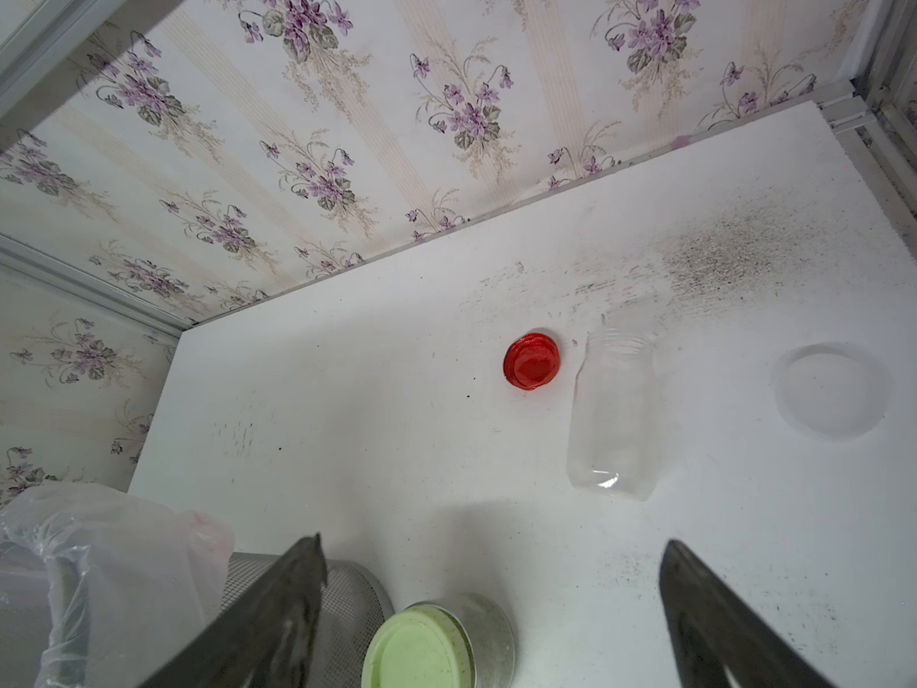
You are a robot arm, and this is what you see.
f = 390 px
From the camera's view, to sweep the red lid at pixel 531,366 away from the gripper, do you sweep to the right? Yes
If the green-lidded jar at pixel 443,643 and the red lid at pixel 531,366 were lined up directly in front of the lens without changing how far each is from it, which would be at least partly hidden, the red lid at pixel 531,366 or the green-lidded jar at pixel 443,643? The red lid
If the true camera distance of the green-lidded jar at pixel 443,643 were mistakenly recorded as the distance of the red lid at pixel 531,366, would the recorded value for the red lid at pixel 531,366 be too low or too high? Too low
